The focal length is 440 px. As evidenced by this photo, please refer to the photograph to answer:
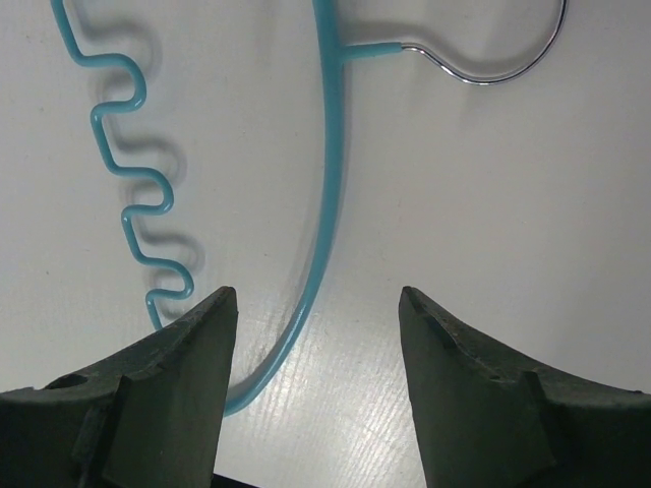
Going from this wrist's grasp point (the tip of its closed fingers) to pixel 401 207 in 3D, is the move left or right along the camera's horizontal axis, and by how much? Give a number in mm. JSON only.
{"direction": "right", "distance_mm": 36}

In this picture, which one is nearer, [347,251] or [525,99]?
[525,99]

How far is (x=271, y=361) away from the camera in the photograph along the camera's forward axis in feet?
0.812

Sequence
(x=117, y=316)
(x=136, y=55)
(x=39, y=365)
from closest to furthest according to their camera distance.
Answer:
(x=136, y=55) < (x=117, y=316) < (x=39, y=365)

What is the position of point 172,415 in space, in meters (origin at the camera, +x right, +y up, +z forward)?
(-0.029, -0.033, 0.084)

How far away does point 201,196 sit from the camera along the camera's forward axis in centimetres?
20.7

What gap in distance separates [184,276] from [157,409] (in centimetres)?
15.6

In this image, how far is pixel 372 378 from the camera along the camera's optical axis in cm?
24.1

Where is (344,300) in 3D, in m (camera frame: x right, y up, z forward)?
(0.009, -0.028, 0.220)

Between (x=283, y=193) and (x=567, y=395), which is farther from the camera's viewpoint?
(x=283, y=193)

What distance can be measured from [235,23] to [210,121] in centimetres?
4.1

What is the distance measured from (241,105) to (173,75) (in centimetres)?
3.1

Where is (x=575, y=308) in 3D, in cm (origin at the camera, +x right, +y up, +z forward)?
(11.5, -3.0, 20.1)

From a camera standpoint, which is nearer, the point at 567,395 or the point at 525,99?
the point at 567,395

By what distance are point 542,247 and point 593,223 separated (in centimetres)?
2.2

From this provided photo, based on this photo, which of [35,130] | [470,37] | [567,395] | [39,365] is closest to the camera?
[567,395]

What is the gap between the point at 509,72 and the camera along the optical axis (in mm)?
162

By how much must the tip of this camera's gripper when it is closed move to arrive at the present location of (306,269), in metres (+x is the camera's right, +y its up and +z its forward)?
(-0.007, 0.004, 0.067)

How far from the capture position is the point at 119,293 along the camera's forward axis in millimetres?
244

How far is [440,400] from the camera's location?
0.099m

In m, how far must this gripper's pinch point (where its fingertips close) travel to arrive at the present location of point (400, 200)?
0.066

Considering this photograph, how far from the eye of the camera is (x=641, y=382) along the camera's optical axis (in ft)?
0.696

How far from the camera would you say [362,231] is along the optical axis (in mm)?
201

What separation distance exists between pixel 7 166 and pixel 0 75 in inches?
1.77

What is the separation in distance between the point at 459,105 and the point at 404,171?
34 millimetres

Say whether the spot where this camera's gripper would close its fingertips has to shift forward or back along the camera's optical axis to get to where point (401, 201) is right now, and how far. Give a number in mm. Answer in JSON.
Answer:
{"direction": "forward", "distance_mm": 42}

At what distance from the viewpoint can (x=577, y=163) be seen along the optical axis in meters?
0.172
